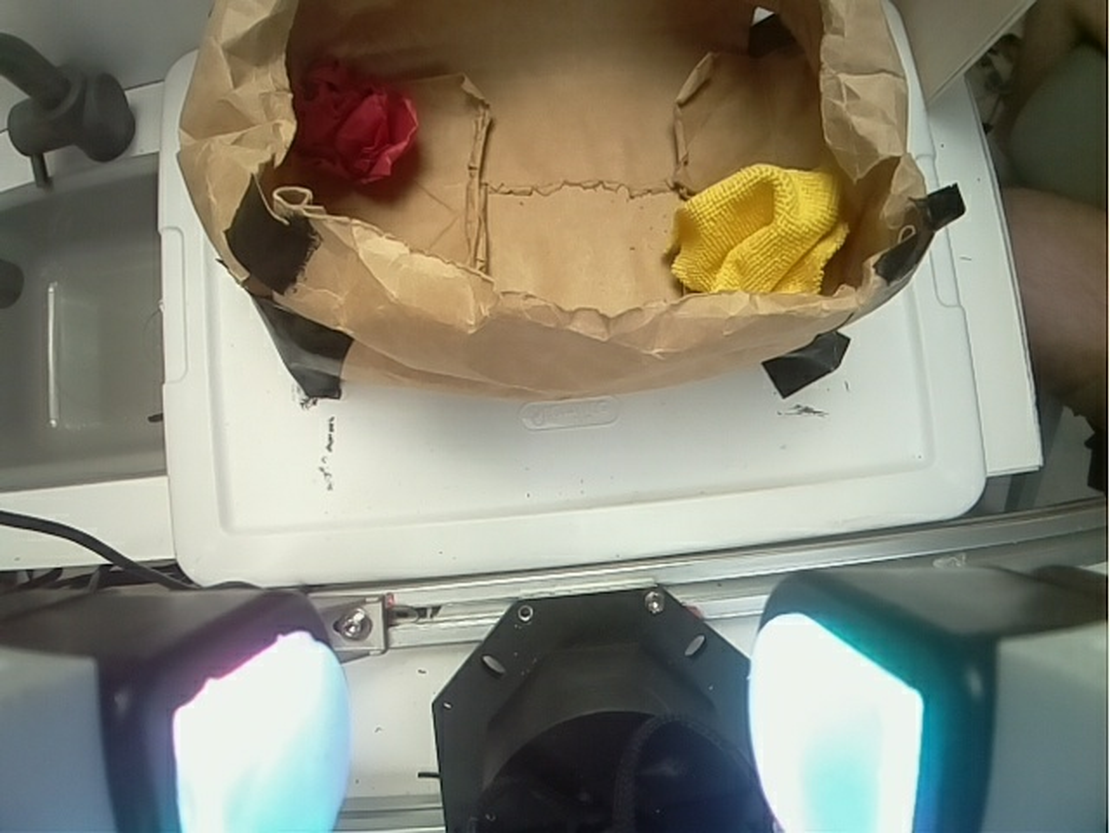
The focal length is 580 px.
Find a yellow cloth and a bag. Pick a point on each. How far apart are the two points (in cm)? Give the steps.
Yellow cloth: pixel (765, 229), depth ~ 22.7 cm
Bag: pixel (391, 276), depth ~ 16.1 cm
Gap across the image ~ 13.9 cm
Depth gap = 22.7 - 16.1 = 6.6 cm
Straight-line distance = sqrt(gap across the image**2 + depth gap**2) = sqrt(13.9**2 + 6.6**2) = 15.4 cm
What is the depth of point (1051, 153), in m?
0.420
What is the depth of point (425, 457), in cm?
27.9
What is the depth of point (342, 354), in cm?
22.1
